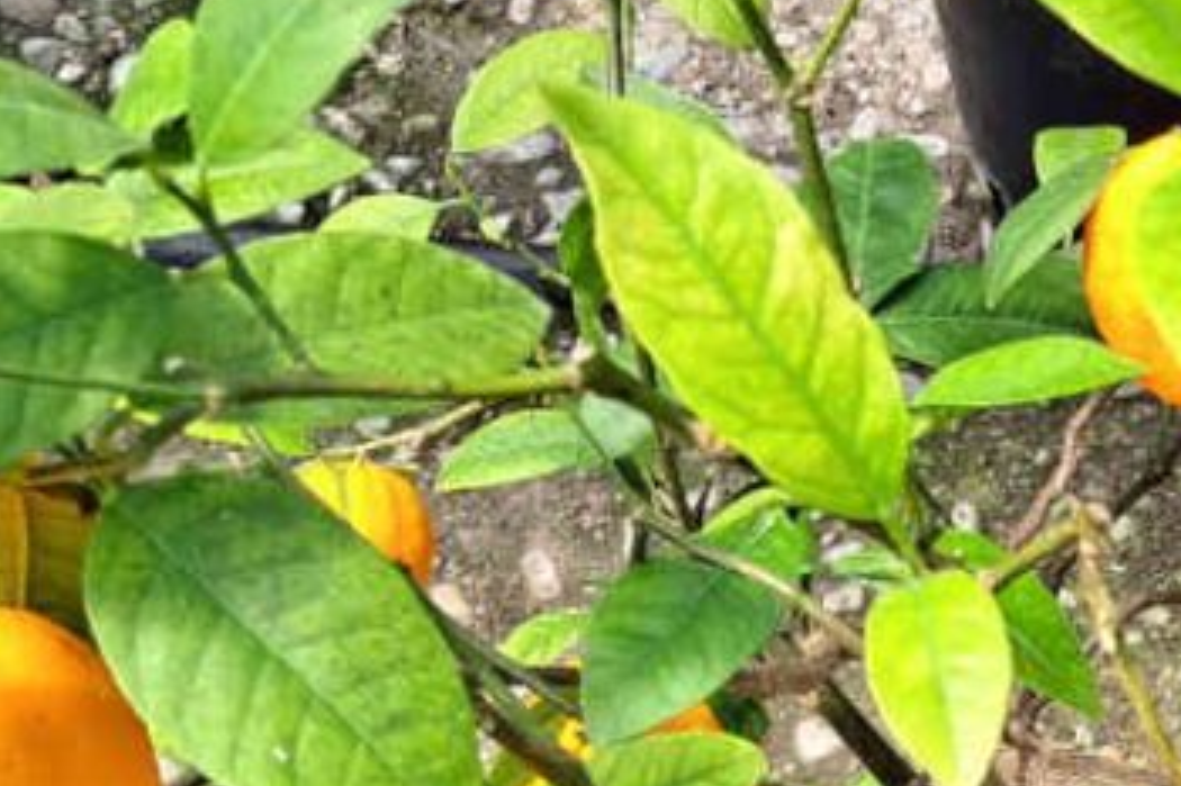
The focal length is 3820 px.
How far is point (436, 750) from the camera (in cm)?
62.5
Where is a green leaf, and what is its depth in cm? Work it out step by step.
Position in the image: (740, 301)
Edges: (568, 89), (889, 511)
Apparent size = √((889 - 568)² + (511 - 89)²) = 530 px
True size ≈ 8.5 cm
Distance from the camera = focal length · true size / apparent size = 3820 · 8.5 / 530 = 61.3 cm
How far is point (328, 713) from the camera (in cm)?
62.2
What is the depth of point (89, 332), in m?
0.598
